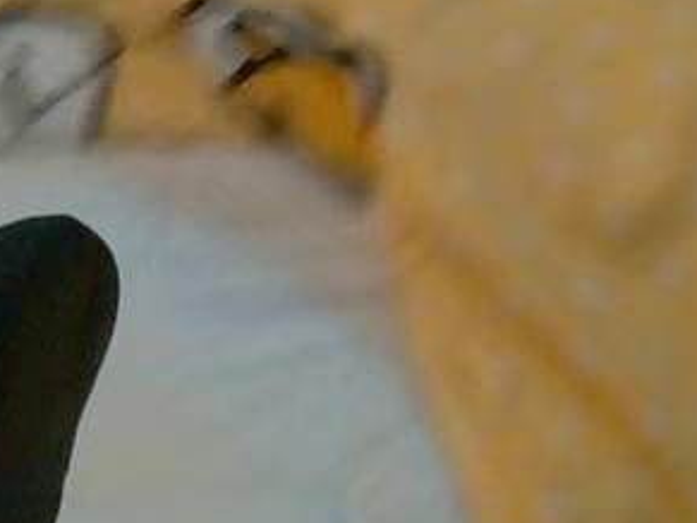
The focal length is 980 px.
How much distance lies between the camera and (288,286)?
0.352m

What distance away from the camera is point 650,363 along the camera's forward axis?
11.59 inches

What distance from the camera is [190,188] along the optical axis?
396 mm

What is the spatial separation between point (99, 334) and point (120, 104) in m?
0.329

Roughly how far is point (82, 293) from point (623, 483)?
22.2cm

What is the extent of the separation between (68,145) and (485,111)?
0.677ft

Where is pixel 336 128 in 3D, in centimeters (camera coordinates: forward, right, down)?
(33.7, -0.4, -4.6)

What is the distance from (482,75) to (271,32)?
0.081 m

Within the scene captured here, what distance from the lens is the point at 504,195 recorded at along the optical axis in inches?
11.93

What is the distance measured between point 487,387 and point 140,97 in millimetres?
202

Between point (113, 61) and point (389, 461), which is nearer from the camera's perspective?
point (389, 461)

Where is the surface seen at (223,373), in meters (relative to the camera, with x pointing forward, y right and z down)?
(0.331, -0.042, 0.037)

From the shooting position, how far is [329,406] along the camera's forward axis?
317mm

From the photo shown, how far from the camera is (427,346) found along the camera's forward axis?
307 mm

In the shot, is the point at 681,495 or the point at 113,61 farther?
the point at 113,61

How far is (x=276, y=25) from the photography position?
345mm

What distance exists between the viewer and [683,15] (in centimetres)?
31.8

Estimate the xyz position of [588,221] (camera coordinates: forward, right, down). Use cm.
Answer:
(30.2, 7.4, -1.2)

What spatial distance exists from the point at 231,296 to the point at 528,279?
112 millimetres

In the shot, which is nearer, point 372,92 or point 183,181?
point 372,92

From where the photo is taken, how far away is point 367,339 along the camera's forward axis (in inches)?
13.04
